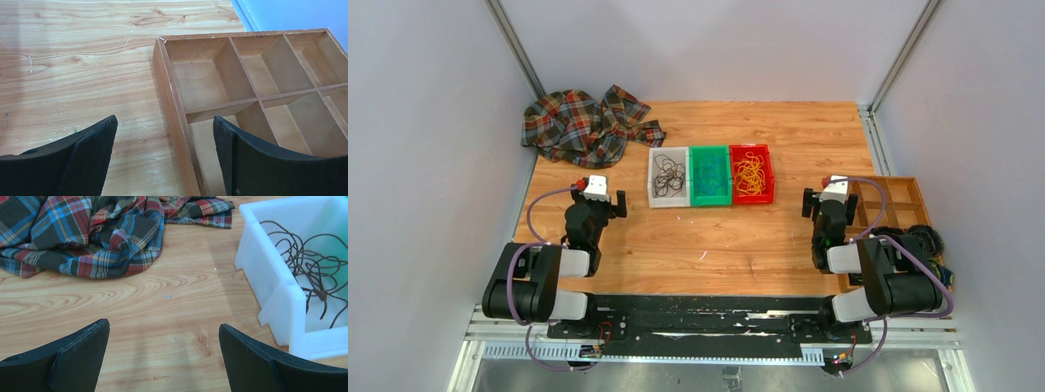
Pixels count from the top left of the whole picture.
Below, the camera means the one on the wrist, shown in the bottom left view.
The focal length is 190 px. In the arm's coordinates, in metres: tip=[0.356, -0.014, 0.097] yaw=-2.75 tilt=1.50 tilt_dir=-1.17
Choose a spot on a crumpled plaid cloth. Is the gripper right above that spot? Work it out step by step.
Crumpled plaid cloth: at (84, 233)
Spot straight below the gripper: (173, 361)
Gap right in the picture ≈ -0.127 m
Gap up in the picture ≈ 0.176 m
Picture right, in the arm's axes = (cos(yaw), sin(yaw)) = (cos(-2.75), sin(-2.75)) = (-0.924, -0.382)
Picture up, in the arm's axes = (-sin(yaw), cos(yaw)) = (0.382, -0.924)
Move = gap right × picture right + gap up × picture up = -0.127 × (-0.924, -0.382) + 0.176 × (0.382, -0.924) = (0.185, -0.114) m
Target = tip + move = (0.356, -0.014) + (0.185, -0.114) = (0.541, -0.128) m
Length of the move = √(0.185² + (-0.114)²) = 0.217 m
Lined up (within 0.02 m)? 0.217 ≥ 0.02, so no
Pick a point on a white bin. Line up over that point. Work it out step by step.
White bin: at (279, 300)
Spot straight below the gripper: (173, 361)
Gap right in the picture ≈ 0.106 m
Gap up in the picture ≈ 0.036 m
Picture right, in the arm's axes = (cos(yaw), sin(yaw)) = (cos(-2.75), sin(-2.75)) = (-0.924, -0.382)
Picture up, in the arm's axes = (-sin(yaw), cos(yaw)) = (0.382, -0.924)
Move = gap right × picture right + gap up × picture up = 0.106 × (-0.924, -0.382) + 0.036 × (0.382, -0.924) = (-0.084, -0.074) m
Target = tip + move = (0.356, -0.014) + (-0.084, -0.074) = (0.272, -0.088) m
Length of the move = √((-0.084)² + (-0.074)²) = 0.112 m
Already lined up (within 0.02 m)? 0.112 ≥ 0.02, so no
